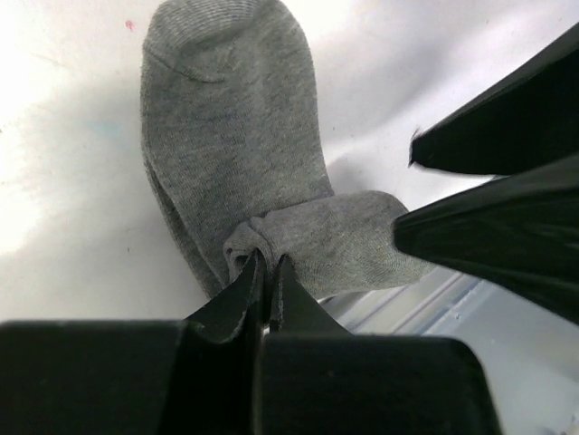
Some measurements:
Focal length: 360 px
What distance is there between the grey socks at (235, 154) and the surface at (434, 204)? No need to be exact. Measured in 3D, the distance from the grey socks at (235, 154) to the surface at (434, 204) is 4 inches.
Looking at this photo, what's the depth of the surface at (181, 137)? No need to be exact. The depth of the surface at (181, 137) is 6 inches.
Need depth of the grey socks at (235, 154) from the camera. No need to be exact. By my estimate, the grey socks at (235, 154) are 6 inches from the camera.
Which is farther from the spot the photo was taken from, the surface at (252, 411) or the surface at (434, 204)? Looking at the surface at (252, 411) and the surface at (434, 204), the one further back is the surface at (434, 204).
